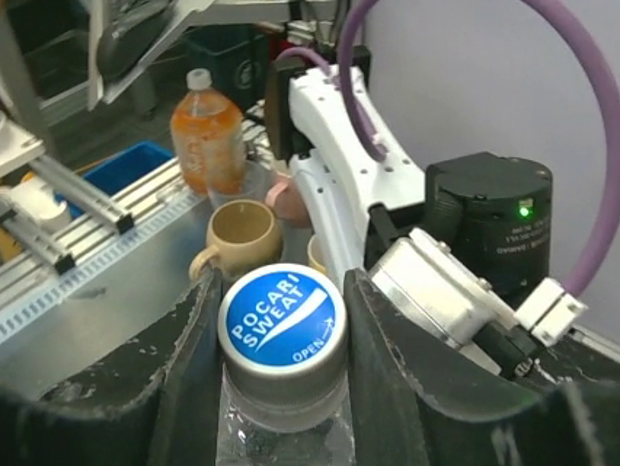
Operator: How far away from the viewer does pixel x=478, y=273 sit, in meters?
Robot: About 0.283 meters
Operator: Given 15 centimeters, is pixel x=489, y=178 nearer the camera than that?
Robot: No
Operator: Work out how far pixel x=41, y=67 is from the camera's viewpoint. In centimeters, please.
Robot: About 252.1 centimeters
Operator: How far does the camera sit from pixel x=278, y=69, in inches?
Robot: About 19.8 inches
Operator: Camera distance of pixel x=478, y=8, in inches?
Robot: About 24.7 inches
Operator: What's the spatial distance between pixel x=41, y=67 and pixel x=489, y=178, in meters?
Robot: About 2.699 meters
